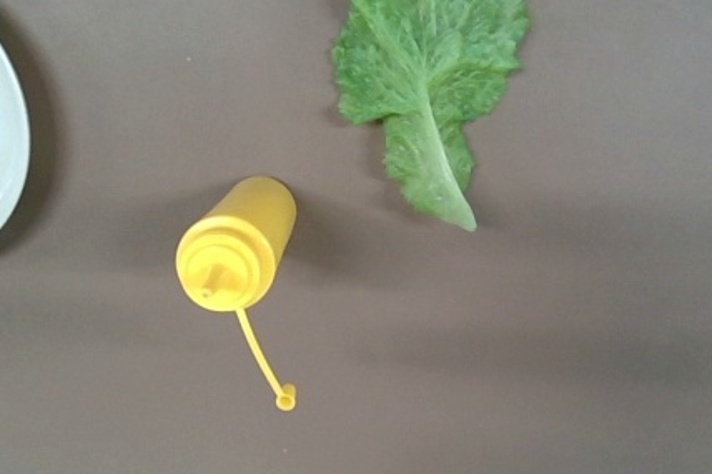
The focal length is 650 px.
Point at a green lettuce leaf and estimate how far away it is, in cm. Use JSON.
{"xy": [425, 49], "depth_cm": 38.6}
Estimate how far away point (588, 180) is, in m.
0.430
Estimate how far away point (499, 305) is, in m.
0.460
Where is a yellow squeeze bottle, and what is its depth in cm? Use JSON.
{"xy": [230, 255], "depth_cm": 29.5}
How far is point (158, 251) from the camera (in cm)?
45.0
